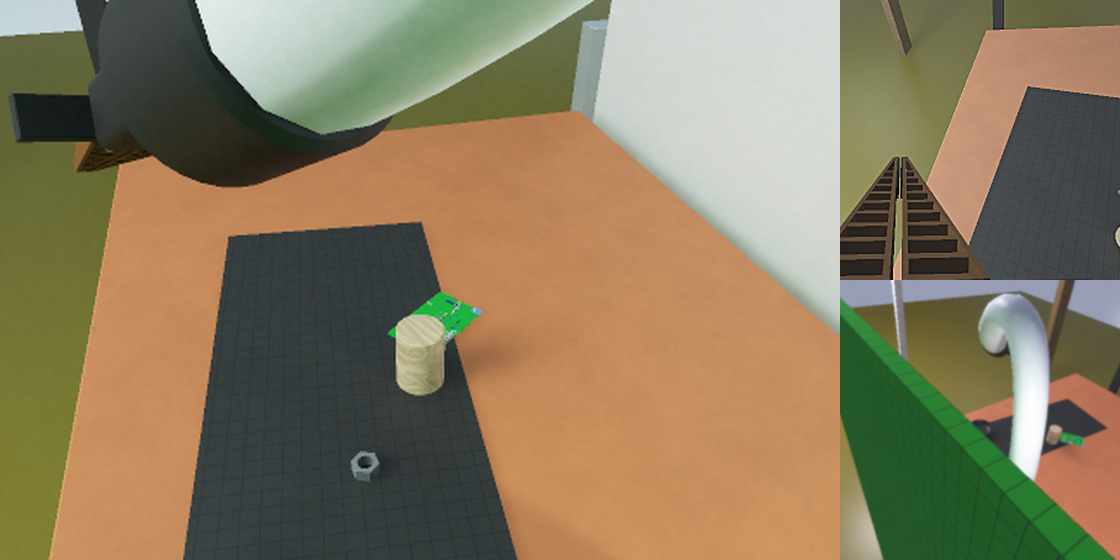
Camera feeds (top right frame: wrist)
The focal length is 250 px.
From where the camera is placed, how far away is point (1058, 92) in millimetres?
579

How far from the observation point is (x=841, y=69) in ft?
7.274

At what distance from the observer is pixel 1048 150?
0.493 meters

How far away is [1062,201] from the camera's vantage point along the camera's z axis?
438 millimetres

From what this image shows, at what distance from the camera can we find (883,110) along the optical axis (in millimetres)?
1819

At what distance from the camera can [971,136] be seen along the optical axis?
20.52 inches
